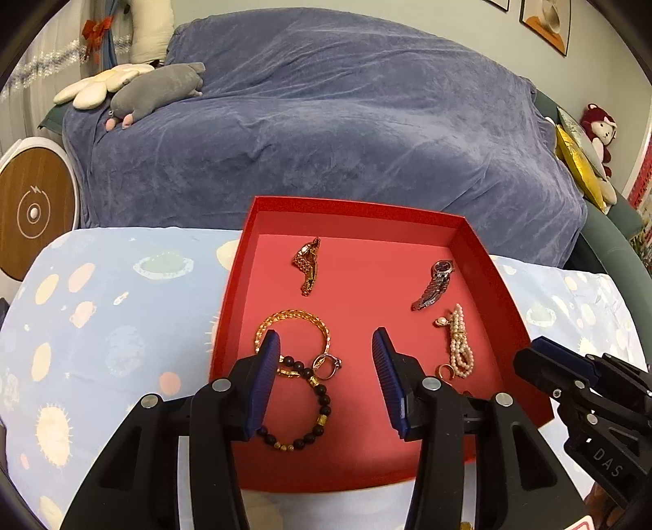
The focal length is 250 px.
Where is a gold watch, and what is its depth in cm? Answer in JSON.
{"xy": [307, 261], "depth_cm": 23.9}
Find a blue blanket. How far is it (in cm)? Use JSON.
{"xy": [326, 122], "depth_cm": 60.6}
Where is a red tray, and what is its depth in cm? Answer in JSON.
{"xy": [245, 253], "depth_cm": 20.8}
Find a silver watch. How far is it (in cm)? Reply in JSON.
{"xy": [434, 284], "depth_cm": 24.7}
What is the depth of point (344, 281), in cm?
24.1
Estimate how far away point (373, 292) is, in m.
0.237
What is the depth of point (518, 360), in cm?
11.1
